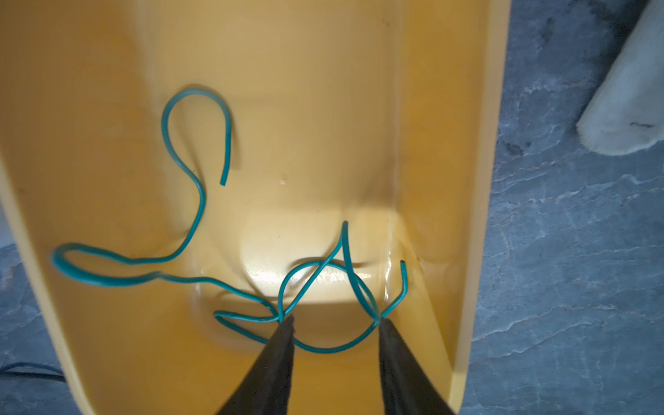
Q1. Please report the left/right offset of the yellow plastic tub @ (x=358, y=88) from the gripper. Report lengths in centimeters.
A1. 1.4 cm to the right.

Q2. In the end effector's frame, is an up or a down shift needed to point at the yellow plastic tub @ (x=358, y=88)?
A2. Up.

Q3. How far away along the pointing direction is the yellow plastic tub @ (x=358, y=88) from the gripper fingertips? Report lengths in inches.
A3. Around 3.0 in.

